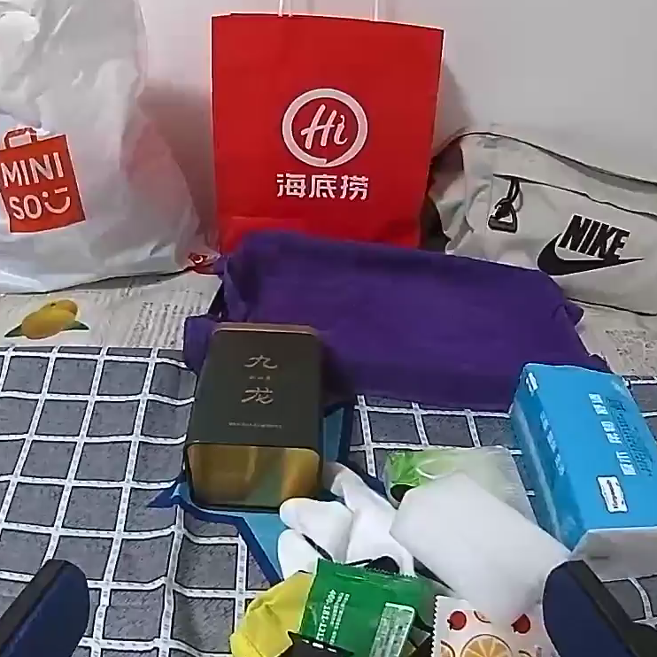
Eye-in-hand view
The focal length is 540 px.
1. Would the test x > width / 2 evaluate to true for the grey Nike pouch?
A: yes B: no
A
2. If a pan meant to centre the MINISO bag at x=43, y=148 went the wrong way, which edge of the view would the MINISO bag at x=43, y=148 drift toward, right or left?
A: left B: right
A
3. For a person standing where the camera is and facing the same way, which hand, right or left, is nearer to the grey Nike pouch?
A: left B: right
B
